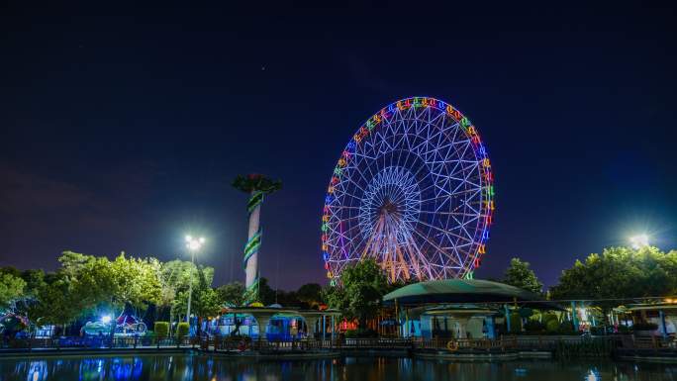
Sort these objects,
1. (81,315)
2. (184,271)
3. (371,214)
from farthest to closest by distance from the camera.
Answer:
(184,271)
(371,214)
(81,315)

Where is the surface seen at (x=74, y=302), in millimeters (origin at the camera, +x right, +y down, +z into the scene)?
(-21276, 9021, 38375)

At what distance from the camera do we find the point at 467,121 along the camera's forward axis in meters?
41.5

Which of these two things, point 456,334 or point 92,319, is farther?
point 92,319

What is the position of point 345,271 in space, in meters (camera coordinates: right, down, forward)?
(0.70, 7.61, 44.59)

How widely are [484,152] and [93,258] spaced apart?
3540 cm

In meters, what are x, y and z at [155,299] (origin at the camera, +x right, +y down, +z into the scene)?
(-17.26, 10.29, 44.97)

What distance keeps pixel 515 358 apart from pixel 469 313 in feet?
13.8

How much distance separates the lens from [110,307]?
4062 centimetres

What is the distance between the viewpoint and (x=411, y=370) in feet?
75.5

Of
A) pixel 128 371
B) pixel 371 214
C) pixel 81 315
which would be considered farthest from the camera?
pixel 371 214

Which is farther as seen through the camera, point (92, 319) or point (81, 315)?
point (92, 319)

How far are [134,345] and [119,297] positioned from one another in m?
8.79

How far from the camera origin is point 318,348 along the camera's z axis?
105 feet

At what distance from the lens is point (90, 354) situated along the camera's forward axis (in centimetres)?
3095

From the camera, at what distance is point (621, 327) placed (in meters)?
36.0

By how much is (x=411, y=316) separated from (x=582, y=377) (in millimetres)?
21174

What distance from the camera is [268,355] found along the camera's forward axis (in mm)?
29703

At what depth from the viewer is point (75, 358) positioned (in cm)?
2948

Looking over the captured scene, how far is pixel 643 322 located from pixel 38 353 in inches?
1690

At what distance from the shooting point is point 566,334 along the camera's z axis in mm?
32719

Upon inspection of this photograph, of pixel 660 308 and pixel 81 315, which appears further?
pixel 81 315

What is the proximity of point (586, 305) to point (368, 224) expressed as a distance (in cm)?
2297
